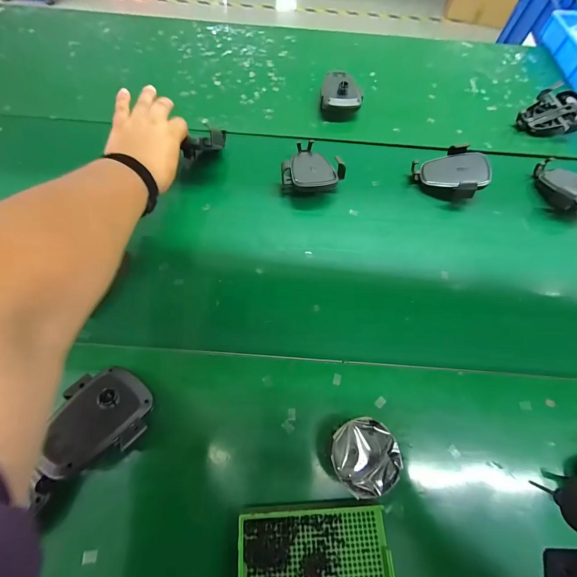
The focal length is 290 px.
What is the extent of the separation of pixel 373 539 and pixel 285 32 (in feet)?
2.96

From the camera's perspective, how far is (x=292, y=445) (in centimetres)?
31.5

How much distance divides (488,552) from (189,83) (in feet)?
2.69

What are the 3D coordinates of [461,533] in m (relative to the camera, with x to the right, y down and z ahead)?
(0.172, 0.244, 0.291)

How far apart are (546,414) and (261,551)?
0.35 m

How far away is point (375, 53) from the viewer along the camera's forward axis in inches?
24.96

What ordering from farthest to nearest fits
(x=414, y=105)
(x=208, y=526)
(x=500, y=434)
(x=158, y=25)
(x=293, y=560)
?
(x=158, y=25) > (x=414, y=105) > (x=500, y=434) > (x=208, y=526) > (x=293, y=560)

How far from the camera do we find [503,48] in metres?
0.65

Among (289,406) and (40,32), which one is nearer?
(289,406)

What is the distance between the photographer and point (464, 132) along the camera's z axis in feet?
1.78

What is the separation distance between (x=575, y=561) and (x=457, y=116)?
64.8 cm

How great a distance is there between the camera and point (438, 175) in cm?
48.1

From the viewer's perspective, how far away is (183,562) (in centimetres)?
28.4

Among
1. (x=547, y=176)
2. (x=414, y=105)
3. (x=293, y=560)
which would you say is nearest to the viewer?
(x=293, y=560)

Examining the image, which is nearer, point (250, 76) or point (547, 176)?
point (547, 176)

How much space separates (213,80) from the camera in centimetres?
57.3

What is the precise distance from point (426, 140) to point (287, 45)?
1.246ft

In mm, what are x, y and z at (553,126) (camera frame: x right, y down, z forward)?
(487, -298, 538)

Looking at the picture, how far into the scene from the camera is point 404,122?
1.811 feet

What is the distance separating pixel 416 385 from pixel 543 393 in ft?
0.50

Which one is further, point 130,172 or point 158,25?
point 158,25

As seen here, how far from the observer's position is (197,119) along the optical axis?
1.728 ft

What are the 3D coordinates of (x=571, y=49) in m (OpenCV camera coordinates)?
(0.583, -0.494, 0.602)
